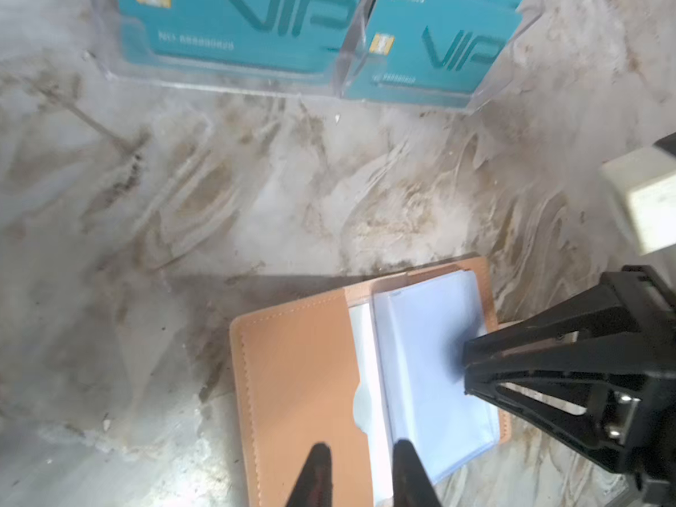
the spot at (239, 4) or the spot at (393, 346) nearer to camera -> spot at (239, 4)
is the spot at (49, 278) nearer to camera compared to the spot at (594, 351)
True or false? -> true
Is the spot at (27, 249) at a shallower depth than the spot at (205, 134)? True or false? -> true
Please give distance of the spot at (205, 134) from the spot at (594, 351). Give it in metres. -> 0.191
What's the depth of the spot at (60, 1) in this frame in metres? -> 0.146
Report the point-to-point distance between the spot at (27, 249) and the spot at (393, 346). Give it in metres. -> 0.150
